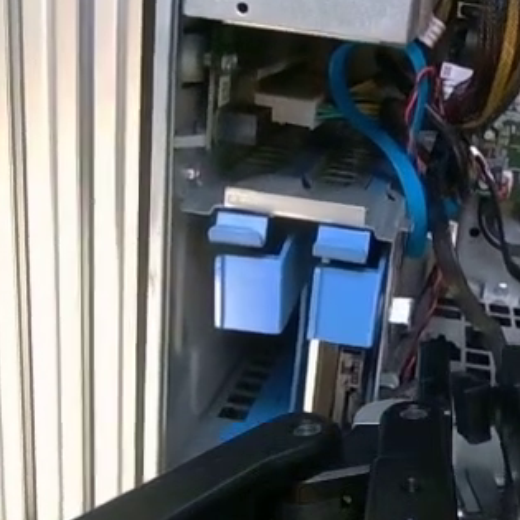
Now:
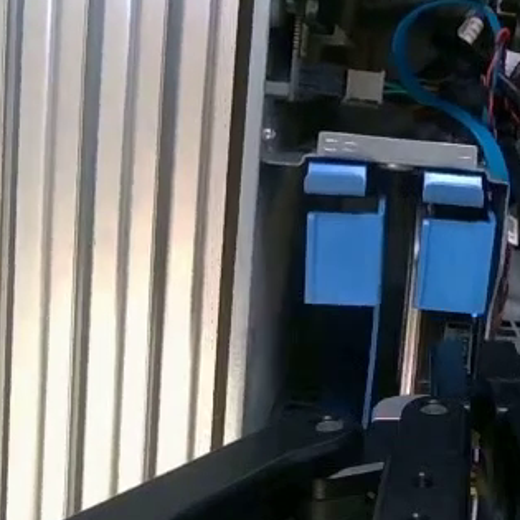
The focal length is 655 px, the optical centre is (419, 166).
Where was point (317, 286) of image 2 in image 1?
[226, 315]
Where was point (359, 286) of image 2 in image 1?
[262, 317]
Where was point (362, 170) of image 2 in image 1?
[263, 223]
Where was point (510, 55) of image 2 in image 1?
[455, 72]
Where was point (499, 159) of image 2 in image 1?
[417, 190]
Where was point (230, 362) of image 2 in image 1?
[150, 374]
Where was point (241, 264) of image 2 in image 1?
[156, 299]
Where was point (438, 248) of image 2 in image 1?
[329, 292]
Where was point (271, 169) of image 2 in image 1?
[186, 214]
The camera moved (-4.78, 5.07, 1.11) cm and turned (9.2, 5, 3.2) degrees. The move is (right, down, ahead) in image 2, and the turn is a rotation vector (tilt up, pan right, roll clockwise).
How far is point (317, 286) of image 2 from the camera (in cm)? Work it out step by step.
Same point in image 1: (226, 315)
Lens distortion: small
Without the rotation = (226, 315) rotated by (-9.2, -5, -3.2) degrees = (162, 451)
Disparity in y = 451 - 286 = 165 px
Pixels from centre = 451 - 166 = 285 px
Depth = (focal length * move down - pixels from centre * move ahead) / disparity = (655 * 5.07 - 285 * 1.11) / 165 = (3320.85 - 316.35) / 165 = 3004.5 / 165 = 18.2 cm
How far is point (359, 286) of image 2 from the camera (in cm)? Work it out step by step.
Same point in image 1: (262, 317)
Lens distortion: small
Without the rotation = (262, 317) rotated by (-9.2, -5, -3.2) degrees = (202, 450)
Disparity in y = 450 - 286 = 164 px
Pixels from centre = 450 - 166 = 284 px
Depth = (focal length * move down - pixels from centre * move ahead) / disparity = (655 * 5.07 - 284 * 1.11) / 164 = (3320.85 - 315.24) / 164 = 3005.61 / 164 = 18.3 cm
